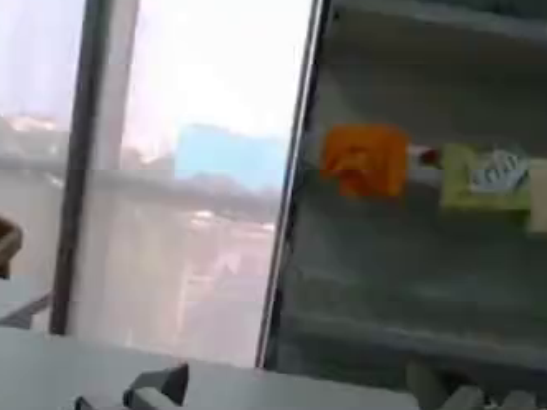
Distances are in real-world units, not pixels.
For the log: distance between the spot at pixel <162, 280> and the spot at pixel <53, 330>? Looks like 0.42 m.
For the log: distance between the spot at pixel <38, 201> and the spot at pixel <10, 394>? Looks like 1.47 m.
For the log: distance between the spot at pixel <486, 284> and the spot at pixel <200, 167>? Looks like 0.95 m.
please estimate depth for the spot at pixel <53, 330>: That's 1.81 m.
